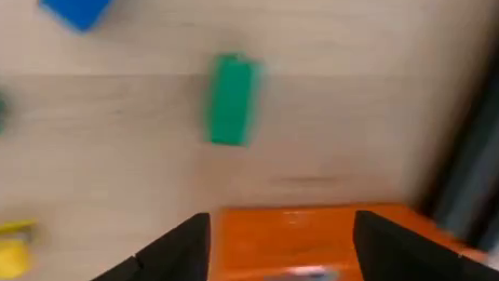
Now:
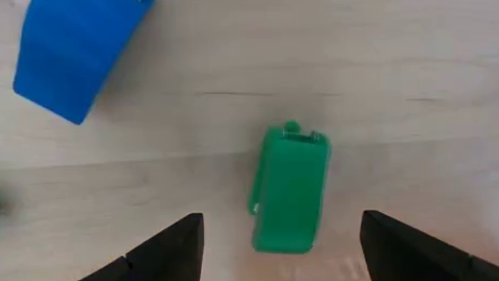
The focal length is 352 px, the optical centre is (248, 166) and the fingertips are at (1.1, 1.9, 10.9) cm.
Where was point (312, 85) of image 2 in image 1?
[245, 25]
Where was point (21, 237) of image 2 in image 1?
[20, 133]
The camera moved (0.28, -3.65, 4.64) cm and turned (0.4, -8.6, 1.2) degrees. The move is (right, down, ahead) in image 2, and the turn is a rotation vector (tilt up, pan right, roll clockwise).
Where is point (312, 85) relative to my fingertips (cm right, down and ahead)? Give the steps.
Match in image 1: (245, 25)
Lens distortion: small
With the camera's turn undone = (245, 25) rotated by (-0.4, 8.6, -1.2) degrees = (295, 26)
Shift in y = 26 - 85 = -59 px
Pixels from centre = 26 - 166 = -140 px
Depth = (focal length * move down - pixels from centre * move ahead) / shift = (352 * (-3.65) - (-140) * 4.64) / (-59) = (-1284.8 - (-649.6)) / (-59) = -635.2 / (-59) = 10.8 cm
Right of the camera = (x - centre x) * depth / focal length = (312 - 248) * 10.8 / 352 = 2.0 cm
Down from the camera = (y - centre y) * depth / focal length = (85 - 166) * 10.8 / 352 = -2.5 cm
Offset = (right, down, depth) - fingertips = (2.0, -2.5, 10.8) - (1.1, 1.9, 10.9) = (0.9, -4.4, -0.1) cm
Between the fingers? no
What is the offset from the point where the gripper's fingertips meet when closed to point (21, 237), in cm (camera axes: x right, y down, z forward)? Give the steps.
Match in image 1: (20, 133)
Lens distortion: small
With the camera's turn undone = (20, 133) rotated by (-0.4, 8.6, -1.2) degrees = (88, 142)
Shift in y = 142 - 237 = -95 px
Pixels from centre = 142 - 166 = -24 px
Depth = (focal length * move down - pixels from centre * move ahead) / shift = (352 * (-3.65) - (-24) * 4.64) / (-95) = (-1284.8 - (-111.36)) / (-95) = -1173.44 / (-95) = 12.4 cm
Right of the camera: about -8.2 cm
Down from the camera: about 2.5 cm
Offset = (right, down, depth) - fingertips = (-8.2, 2.5, 12.4) - (1.1, 1.9, 10.9) = (-9.3, 0.6, 1.5) cm
Between the fingers? no
